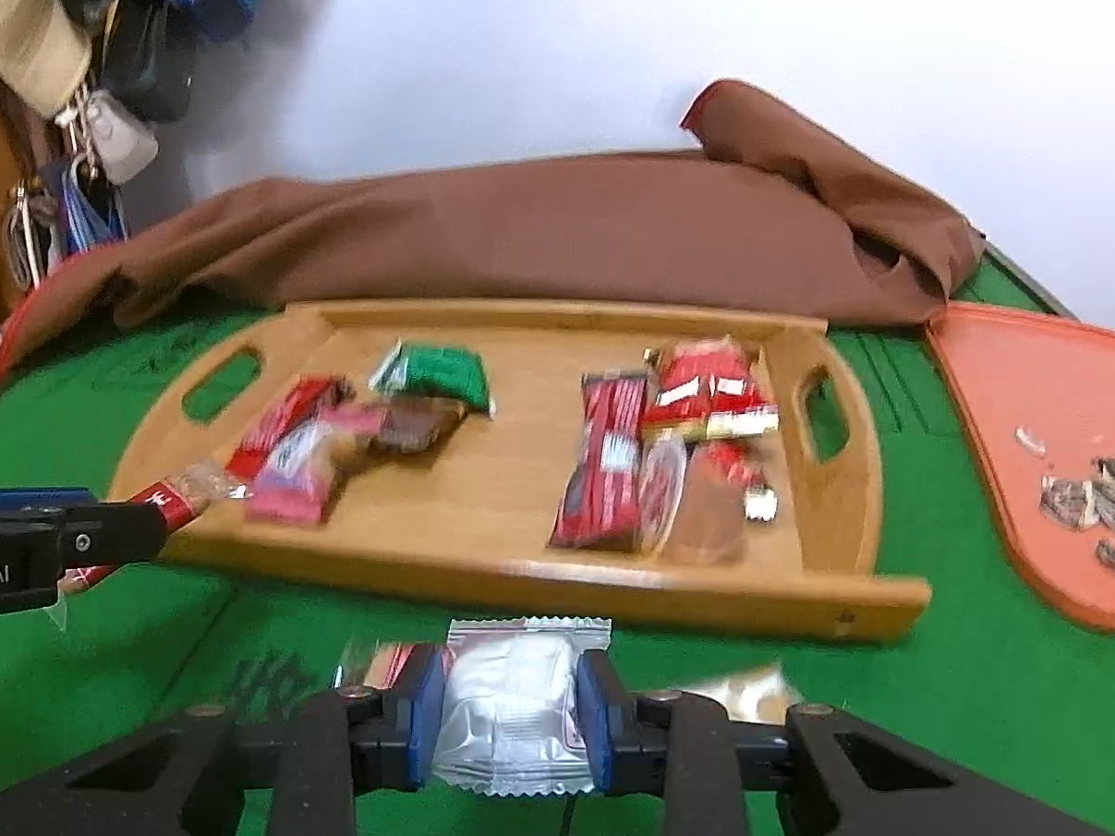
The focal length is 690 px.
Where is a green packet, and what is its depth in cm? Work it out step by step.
Pixel: (434, 371)
Endpoints: (378, 364), (487, 383)
Span in pixels = sqrt((487 - 378)^2 + (383 - 364)^2) = 111 px
True span: about 6.1 cm
Depth = focal length * true span / span in pixels = 690 * 6.1 / 111 = 37.9 cm
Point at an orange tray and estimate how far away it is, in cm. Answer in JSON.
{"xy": [1060, 380], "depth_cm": 37.7}
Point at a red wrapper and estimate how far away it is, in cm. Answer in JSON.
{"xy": [599, 509], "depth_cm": 26.9}
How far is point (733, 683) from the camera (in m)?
0.208
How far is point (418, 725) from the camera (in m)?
0.099
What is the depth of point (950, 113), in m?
0.723
